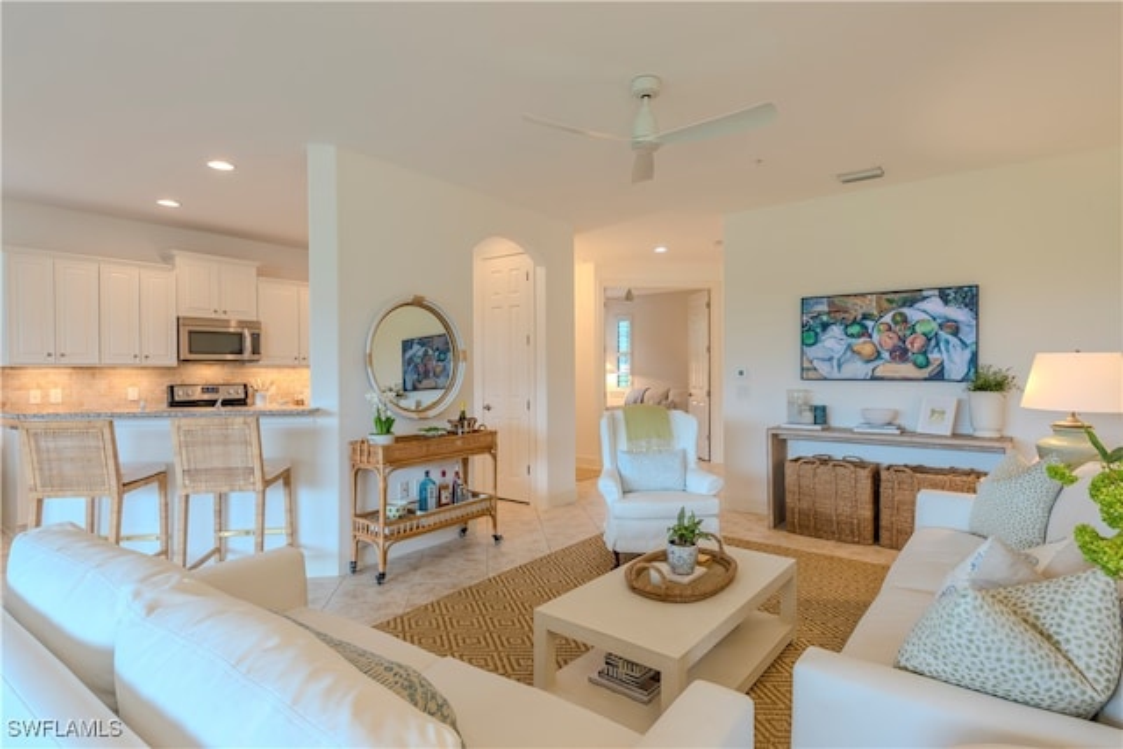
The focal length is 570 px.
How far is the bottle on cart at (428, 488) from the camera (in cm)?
382.0
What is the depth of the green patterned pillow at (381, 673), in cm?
97.7
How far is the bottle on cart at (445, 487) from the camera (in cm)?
397.9
